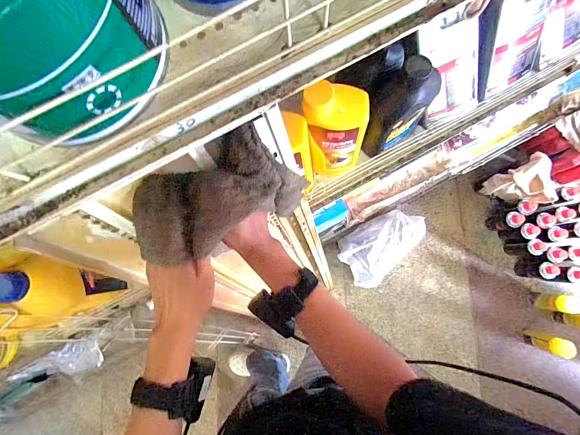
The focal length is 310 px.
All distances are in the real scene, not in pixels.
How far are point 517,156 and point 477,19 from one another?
1171 millimetres

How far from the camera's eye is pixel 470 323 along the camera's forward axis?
4.643 ft

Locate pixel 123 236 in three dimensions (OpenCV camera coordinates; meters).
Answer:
(-0.227, 0.026, 0.421)

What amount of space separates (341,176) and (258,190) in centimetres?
29.0

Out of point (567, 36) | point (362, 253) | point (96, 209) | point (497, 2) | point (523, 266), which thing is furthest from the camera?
point (523, 266)

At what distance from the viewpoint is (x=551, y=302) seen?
1.31 metres

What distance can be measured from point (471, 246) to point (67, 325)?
1.53 m

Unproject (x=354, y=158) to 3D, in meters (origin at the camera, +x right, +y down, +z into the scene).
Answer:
(0.117, -0.108, 0.564)

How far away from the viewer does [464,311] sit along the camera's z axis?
1.41 m

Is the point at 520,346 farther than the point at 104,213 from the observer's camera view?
Yes

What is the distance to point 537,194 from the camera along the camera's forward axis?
1.24 metres

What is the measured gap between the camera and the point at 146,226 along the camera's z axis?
14.42 inches

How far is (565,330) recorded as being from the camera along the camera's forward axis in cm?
131.2

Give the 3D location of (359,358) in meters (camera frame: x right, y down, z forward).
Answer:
(0.084, 0.170, 0.374)

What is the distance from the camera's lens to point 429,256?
144.9 cm

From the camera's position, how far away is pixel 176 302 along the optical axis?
36.5 cm

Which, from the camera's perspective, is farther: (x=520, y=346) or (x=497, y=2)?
(x=520, y=346)

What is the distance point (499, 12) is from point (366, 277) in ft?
3.09

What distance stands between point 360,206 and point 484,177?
0.65 meters

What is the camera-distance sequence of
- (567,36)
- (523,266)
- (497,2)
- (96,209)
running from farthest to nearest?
(523,266)
(567,36)
(497,2)
(96,209)

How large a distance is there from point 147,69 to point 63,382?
1.47 metres

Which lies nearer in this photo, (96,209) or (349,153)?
(96,209)

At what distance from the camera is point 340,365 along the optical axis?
0.38 m
